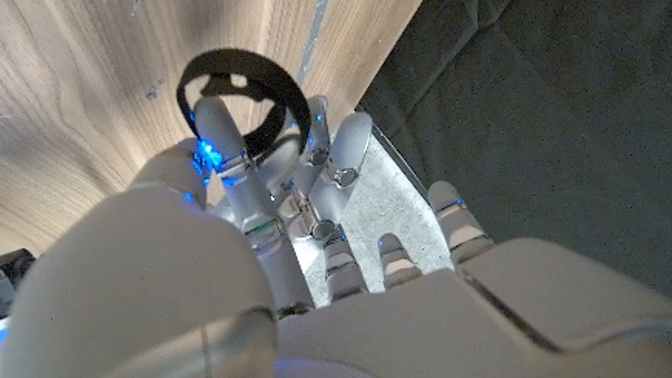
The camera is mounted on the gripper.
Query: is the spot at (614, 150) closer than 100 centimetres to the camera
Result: Yes
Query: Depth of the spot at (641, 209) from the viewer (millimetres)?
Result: Roughly 559 millimetres
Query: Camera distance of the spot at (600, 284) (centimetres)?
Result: Roughly 6.8 centimetres
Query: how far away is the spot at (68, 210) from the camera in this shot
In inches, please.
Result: Roughly 14.4 inches
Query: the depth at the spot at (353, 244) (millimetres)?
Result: Roughly 850 millimetres
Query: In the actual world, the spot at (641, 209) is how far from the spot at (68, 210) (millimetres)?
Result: Roughly 778 millimetres
